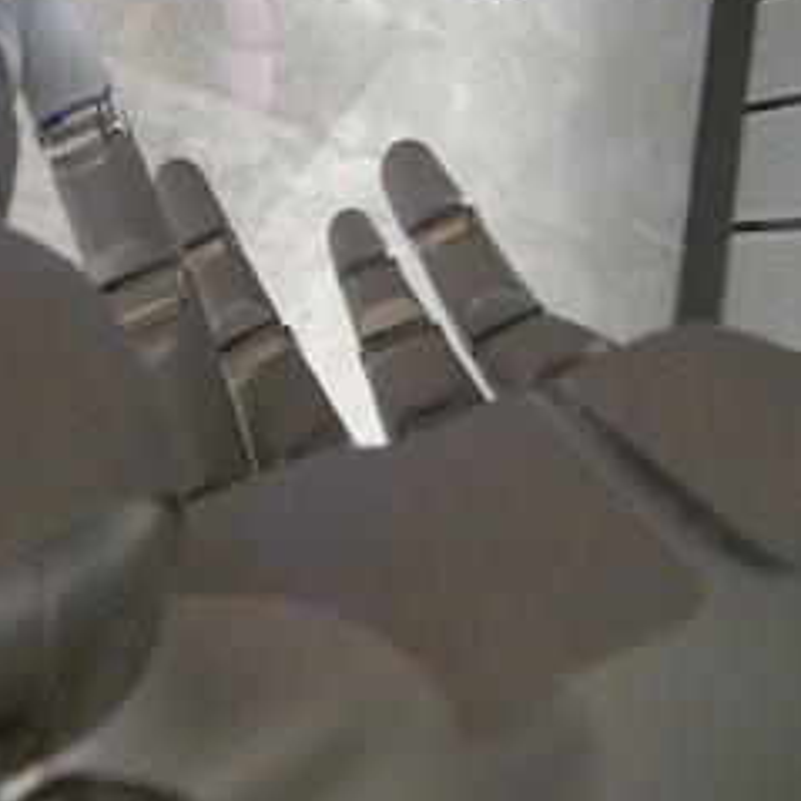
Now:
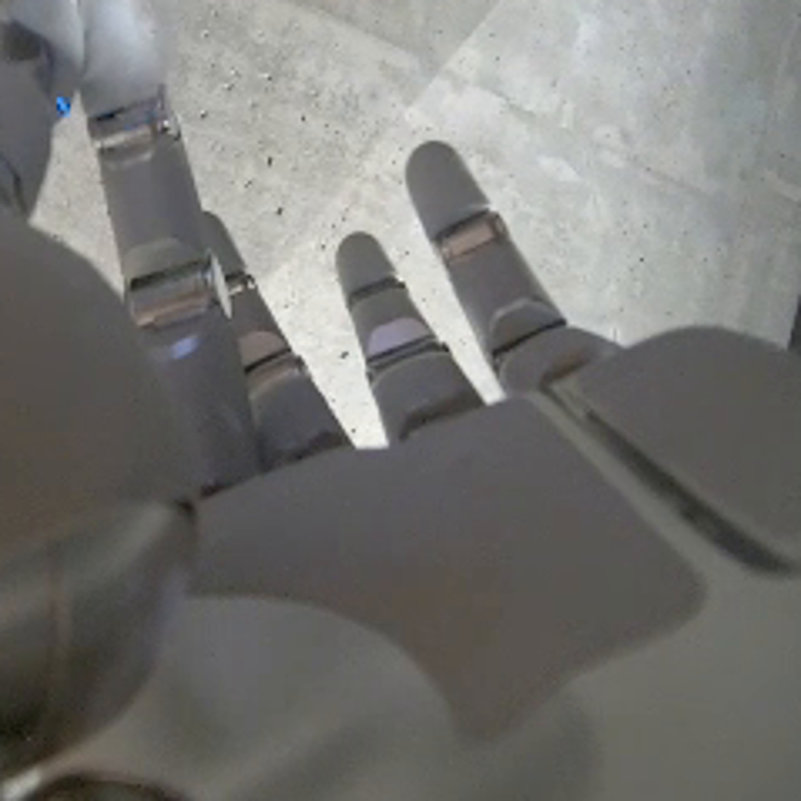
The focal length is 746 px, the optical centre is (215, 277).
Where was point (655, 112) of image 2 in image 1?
[527, 169]
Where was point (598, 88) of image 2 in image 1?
[473, 150]
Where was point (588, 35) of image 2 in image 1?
[460, 101]
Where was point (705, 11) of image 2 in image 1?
[564, 76]
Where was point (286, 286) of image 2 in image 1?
hidden
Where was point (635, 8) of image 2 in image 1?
[500, 75]
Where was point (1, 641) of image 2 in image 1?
on the gripper
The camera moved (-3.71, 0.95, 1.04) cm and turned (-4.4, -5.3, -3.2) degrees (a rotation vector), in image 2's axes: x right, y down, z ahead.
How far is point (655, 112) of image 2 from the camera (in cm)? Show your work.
Same point in image 1: (527, 169)
Lens distortion: small, but non-square pixels can throw off triangulation
Estimated depth ≈ 102.5 cm
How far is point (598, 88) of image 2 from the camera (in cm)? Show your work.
Same point in image 1: (473, 150)
Lens distortion: small, but non-square pixels can throw off triangulation
Estimated depth ≈ 99.4 cm
